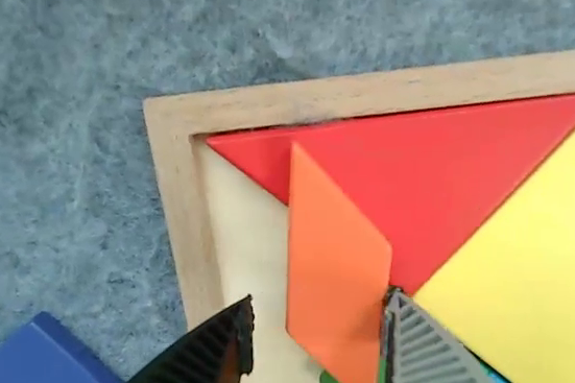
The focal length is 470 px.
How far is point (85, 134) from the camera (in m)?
0.127
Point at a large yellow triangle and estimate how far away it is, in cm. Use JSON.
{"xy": [519, 284], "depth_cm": 12.7}
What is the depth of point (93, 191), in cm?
13.2
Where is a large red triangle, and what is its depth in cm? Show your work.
Location: (448, 171)
Edges: (404, 114), (424, 281)
Apparent span = sqrt((424 - 404)^2 + (281 - 114)^2) = 168 px
True span ≈ 4.4 cm
Distance from the camera = focal length * true span / apparent span = 470 * 4.4 / 168 = 12.3 cm
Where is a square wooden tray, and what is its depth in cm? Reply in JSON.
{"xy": [170, 201], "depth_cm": 12.3}
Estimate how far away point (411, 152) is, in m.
0.117
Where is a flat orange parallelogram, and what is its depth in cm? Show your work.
Location: (337, 264)
Edges: (287, 274), (389, 276)
Apparent span = sqrt((389 - 287)^2 + (276 - 274)^2) = 102 px
True span ≈ 2.7 cm
Distance from the camera = focal length * true span / apparent span = 470 * 2.7 / 102 = 12.4 cm
